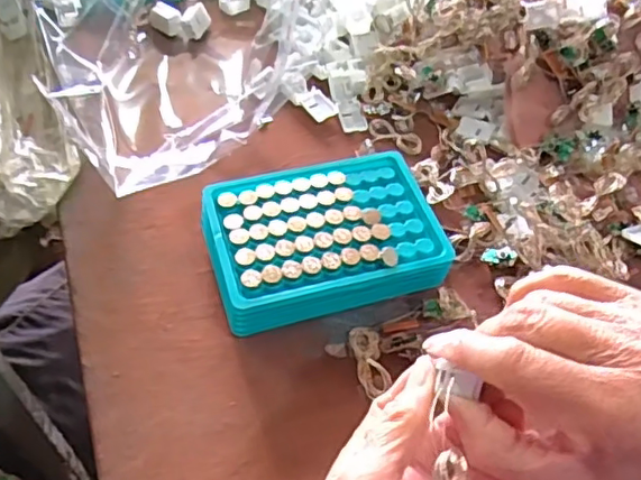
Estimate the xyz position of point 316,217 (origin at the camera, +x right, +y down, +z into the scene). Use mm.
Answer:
(-3, -14, 386)

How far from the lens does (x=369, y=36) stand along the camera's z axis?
0.529 metres

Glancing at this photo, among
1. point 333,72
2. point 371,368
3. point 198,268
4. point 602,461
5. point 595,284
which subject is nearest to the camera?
point 602,461

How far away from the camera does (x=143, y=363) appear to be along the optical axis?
364 mm

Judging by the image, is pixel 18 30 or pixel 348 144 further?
pixel 18 30

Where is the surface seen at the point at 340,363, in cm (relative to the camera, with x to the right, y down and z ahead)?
(1.1, 7.0, 36.4)

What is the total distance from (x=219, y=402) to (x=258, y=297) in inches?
2.36

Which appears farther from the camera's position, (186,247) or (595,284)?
(186,247)

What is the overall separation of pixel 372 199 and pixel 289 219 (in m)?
0.056

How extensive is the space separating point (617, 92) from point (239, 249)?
30.5cm

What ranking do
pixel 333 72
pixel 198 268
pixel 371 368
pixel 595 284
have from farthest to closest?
pixel 333 72 → pixel 198 268 → pixel 371 368 → pixel 595 284

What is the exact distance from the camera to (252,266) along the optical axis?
0.362 meters

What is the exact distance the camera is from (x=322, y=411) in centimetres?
34.7

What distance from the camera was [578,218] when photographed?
39.5 cm

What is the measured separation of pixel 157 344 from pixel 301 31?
0.987ft

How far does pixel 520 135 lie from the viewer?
1.523 ft

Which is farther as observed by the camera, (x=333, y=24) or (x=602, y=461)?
(x=333, y=24)

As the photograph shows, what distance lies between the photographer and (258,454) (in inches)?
13.04

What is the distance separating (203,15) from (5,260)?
0.855 feet

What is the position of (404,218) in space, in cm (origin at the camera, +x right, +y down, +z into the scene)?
(5.1, -1.3, 39.6)

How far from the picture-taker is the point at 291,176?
410 millimetres

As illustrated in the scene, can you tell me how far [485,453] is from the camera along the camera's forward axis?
0.780ft

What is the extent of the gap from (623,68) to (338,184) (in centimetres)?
23.8
